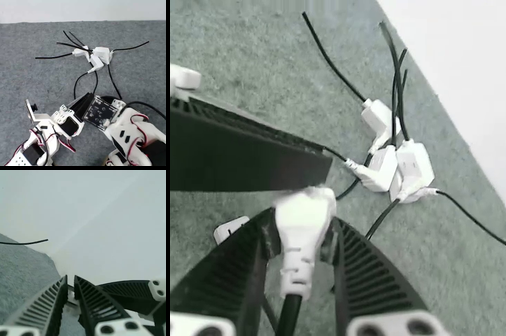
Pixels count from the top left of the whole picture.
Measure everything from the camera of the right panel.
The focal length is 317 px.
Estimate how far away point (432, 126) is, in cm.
47.6
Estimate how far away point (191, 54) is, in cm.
33.2
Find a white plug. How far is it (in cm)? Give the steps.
Location: (299, 245)
Edges: (305, 190), (305, 300)
Size in the image = 300 - 190 = 110 px
True size ≈ 4.1 cm
Depth = focal length × true size / size in the image = 317 × 4.1 / 110 = 11.8 cm
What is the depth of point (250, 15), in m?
0.386
